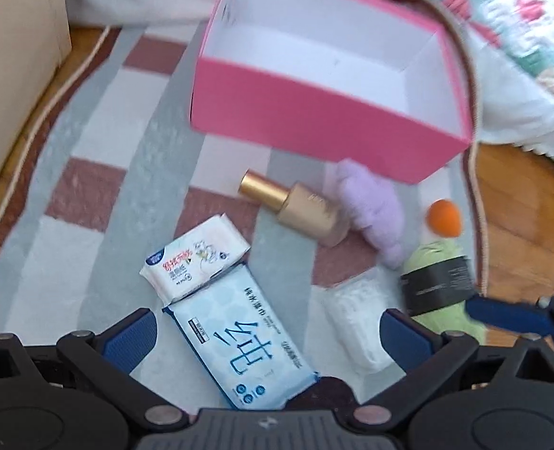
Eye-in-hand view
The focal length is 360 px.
In this photo, of the spot at pixel (84, 384) and the purple plush at (371, 211), the one closer to the camera is the spot at pixel (84, 384).
In this photo, of the empty pink box at (323, 111) and the orange sponge at (443, 218), the one closer to the camera is the empty pink box.
In this photo, of the small white tissue pack at (195, 259) and the spot at pixel (363, 159), the one closer to the camera is the small white tissue pack at (195, 259).
In this photo, of the blue wipes pack at (242, 344) and the spot at pixel (411, 164), the one closer to the camera is the blue wipes pack at (242, 344).
In this photo, of the spot at pixel (311, 84) and the gold bottle at (301, 206), the more distant one is the gold bottle at (301, 206).
In this image, the depth of the checked rug at (90, 183) is roughly 30 cm.
Straight-line distance, the spot at pixel (363, 159) to the purple plush at (371, 211): 8 cm.
Seen from the camera, the spot at pixel (352, 185) lies at a depth of 31 cm.
